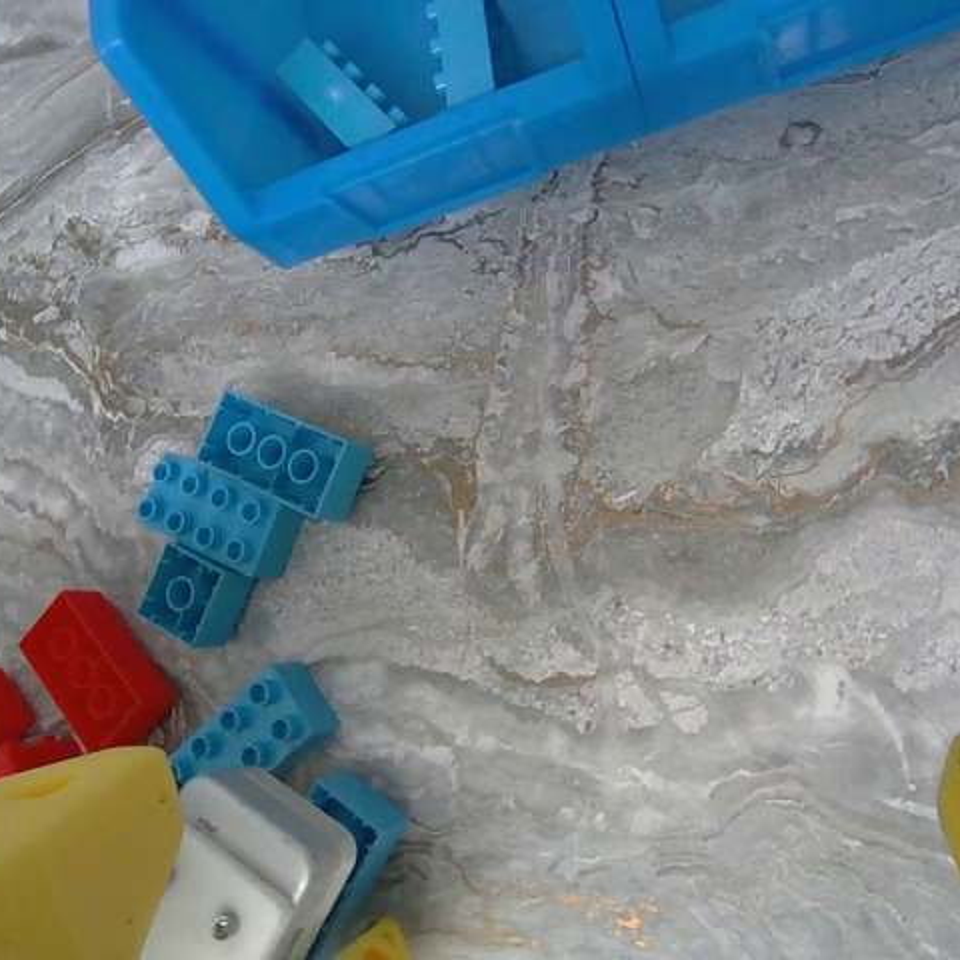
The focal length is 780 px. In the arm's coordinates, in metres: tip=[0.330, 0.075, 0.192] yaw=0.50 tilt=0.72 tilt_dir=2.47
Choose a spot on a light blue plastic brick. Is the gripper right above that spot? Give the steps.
Light blue plastic brick: at (279, 719)
Going straight down, the gripper lands at: (728, 692)
Error right in the image: about -0.157 m
Error up in the image: about -0.008 m
Image right, in the arm's axes = (cos(yaw), sin(yaw)) = (cos(0.50), sin(0.50)) = (0.878, 0.479)
Image up, in the arm's axes = (-sin(yaw), cos(yaw)) = (-0.479, 0.878)
Move = error right * image right + error up * image up = -0.157 * (0.878, 0.479) + (-0.008) * (-0.479, 0.878) = (-0.134, -0.082) m
New position = tip + move = (0.330, 0.075) + (-0.134, -0.082) = (0.196, -0.007) m
Length of the move = sqrt((-0.134)^2 + (-0.082)^2) = 0.157 m
Lined up (within 0.02 m)? 0.157 >= 0.02, so no
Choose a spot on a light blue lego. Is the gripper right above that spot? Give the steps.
Light blue lego: at (461, 35)
Going straight down, the gripper lands at: (728, 692)
Error right in the image: about -0.078 m
Error up in the image: about 0.240 m
Image right, in the arm's axes = (cos(yaw), sin(yaw)) = (cos(0.50), sin(0.50)) = (0.878, 0.479)
Image up, in the arm's axes = (-sin(yaw), cos(yaw)) = (-0.479, 0.878)
Move = error right * image right + error up * image up = -0.078 * (0.878, 0.479) + 0.240 * (-0.479, 0.878) = (-0.183, 0.173) m
New position = tip + move = (0.330, 0.075) + (-0.183, 0.173) = (0.147, 0.248) m
Length of the move = sqrt((-0.183)^2 + 0.173^2) = 0.252 m
Lined up (within 0.02 m)? 0.252 >= 0.02, so no
